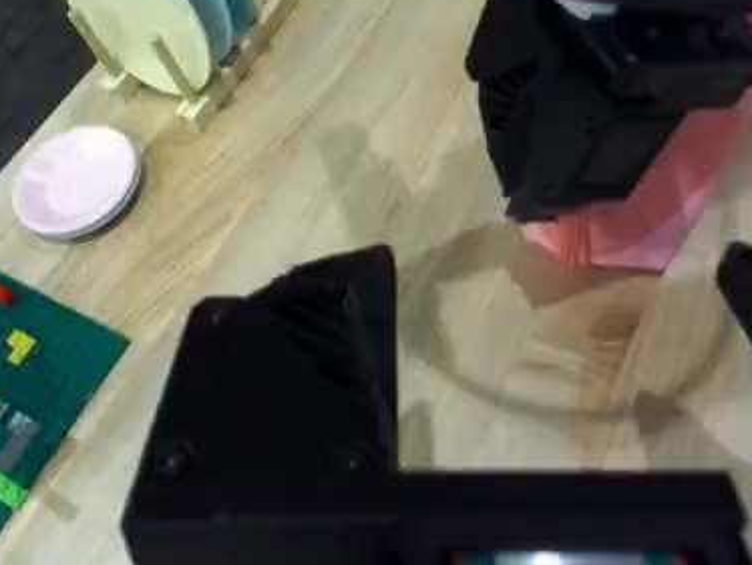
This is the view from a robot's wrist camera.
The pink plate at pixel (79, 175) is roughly 3.1in across.
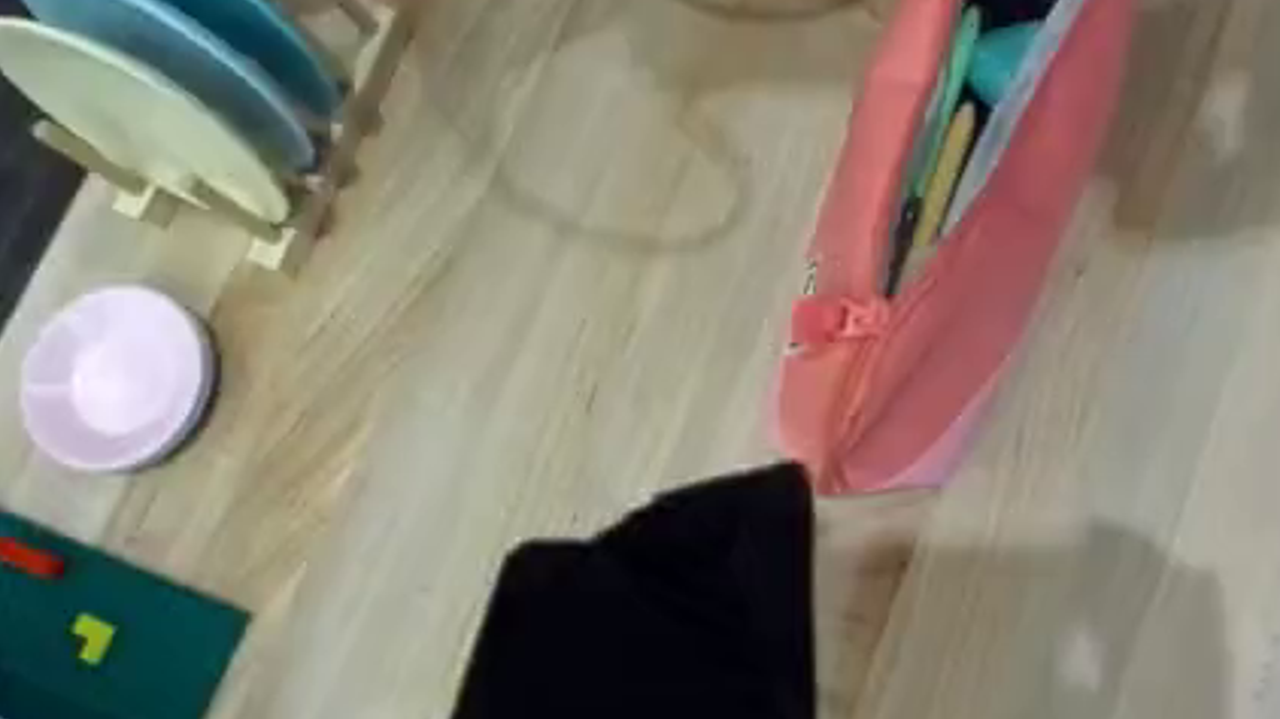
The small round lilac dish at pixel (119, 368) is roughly 3.3in across.
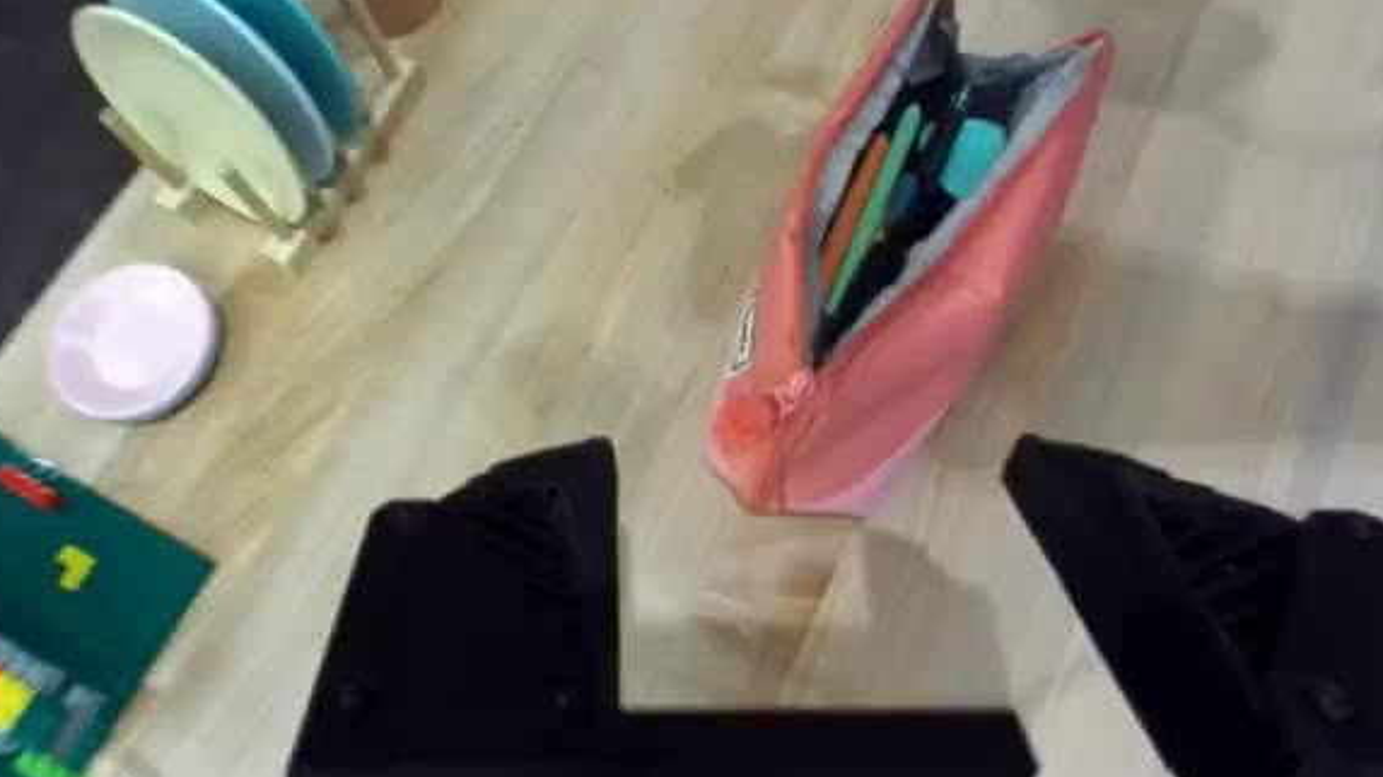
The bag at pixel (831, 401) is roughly 3.5in across.
